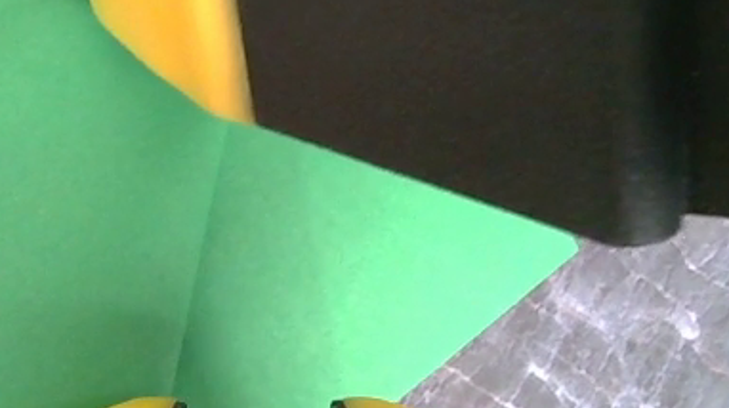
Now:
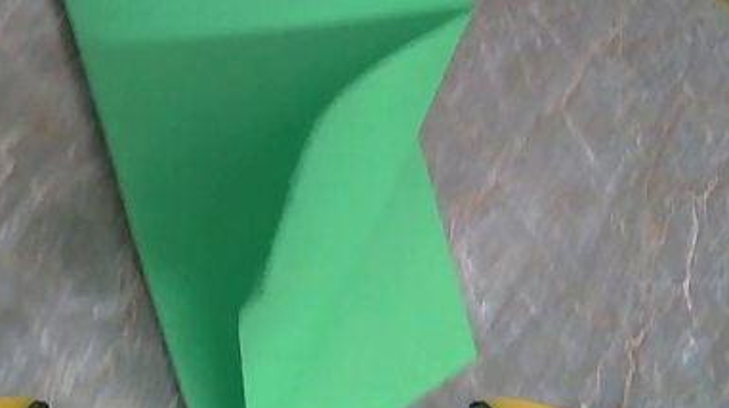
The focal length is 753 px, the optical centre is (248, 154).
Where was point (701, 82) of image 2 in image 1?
out of view
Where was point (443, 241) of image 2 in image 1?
out of view
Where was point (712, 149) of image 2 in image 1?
out of view
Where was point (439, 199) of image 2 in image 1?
out of view
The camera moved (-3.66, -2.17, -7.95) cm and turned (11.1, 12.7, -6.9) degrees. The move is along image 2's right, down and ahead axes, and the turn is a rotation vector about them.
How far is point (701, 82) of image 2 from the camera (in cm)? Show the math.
In image 1: out of view, so can't triangulate
Depth by eye ≈ 31.7 cm
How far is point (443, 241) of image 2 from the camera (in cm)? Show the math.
In image 1: out of view, so can't triangulate
Depth by eye ≈ 21.4 cm
